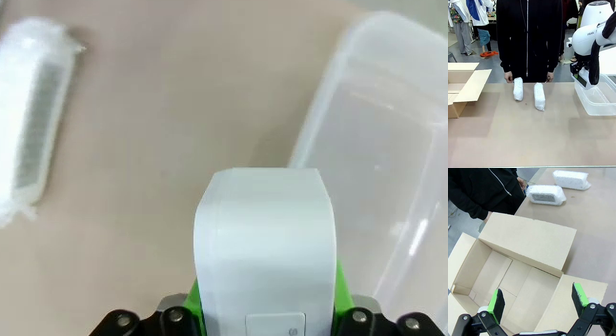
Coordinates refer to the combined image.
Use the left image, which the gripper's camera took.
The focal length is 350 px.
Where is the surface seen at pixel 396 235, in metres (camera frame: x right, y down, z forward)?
(0.185, 0.073, 0.335)

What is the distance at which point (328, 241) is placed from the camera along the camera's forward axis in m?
0.097

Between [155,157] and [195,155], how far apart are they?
0.125 feet

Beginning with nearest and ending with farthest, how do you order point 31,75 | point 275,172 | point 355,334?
point 355,334 < point 275,172 < point 31,75

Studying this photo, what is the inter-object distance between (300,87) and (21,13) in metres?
0.303

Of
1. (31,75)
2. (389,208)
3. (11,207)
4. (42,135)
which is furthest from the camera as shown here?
(389,208)

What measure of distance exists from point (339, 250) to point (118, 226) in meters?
0.225

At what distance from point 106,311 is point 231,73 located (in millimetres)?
281

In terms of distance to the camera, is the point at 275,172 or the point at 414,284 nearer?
the point at 275,172

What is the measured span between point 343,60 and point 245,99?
119 millimetres

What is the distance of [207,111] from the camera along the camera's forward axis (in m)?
0.317

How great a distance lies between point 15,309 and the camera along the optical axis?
1.125ft

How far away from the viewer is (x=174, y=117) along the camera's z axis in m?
0.318

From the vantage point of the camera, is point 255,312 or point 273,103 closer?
point 255,312

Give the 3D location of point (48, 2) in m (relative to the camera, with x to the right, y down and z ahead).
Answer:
(-0.184, -0.172, 0.300)

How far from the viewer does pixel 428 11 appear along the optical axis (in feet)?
3.896

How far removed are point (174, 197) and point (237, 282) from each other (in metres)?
0.231

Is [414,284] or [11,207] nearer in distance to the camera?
[11,207]

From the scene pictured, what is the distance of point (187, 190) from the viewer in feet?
1.071

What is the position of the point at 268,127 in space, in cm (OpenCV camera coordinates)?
(4.1, -3.8, 32.0)

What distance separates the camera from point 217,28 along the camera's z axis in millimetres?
308

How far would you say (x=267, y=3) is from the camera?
0.305 metres

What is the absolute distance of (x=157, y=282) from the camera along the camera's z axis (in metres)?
0.338
